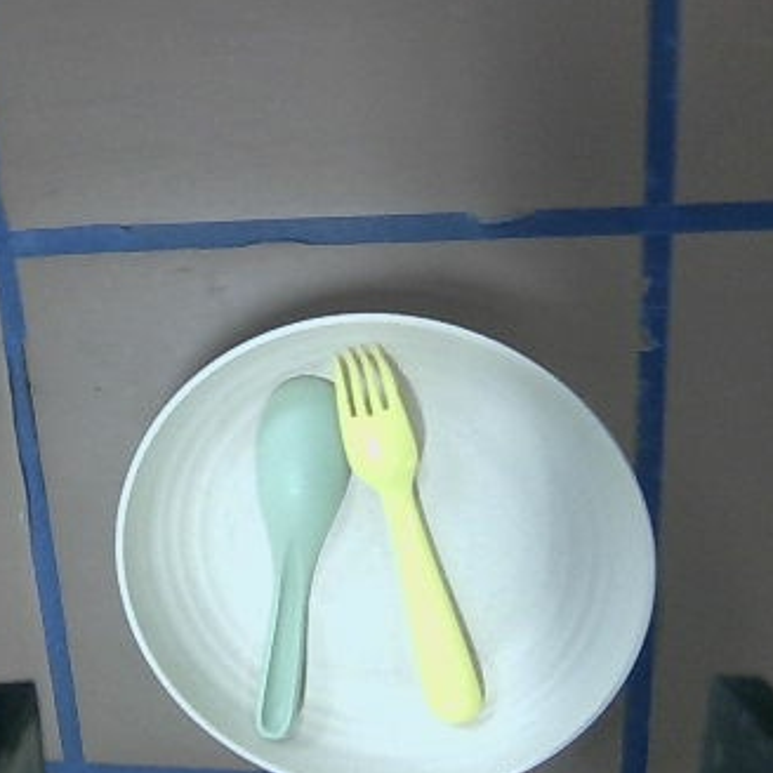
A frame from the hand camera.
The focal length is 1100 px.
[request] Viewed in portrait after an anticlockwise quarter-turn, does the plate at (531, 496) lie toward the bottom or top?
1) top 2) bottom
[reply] 1) top
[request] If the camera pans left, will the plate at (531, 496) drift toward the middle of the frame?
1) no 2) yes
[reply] 1) no
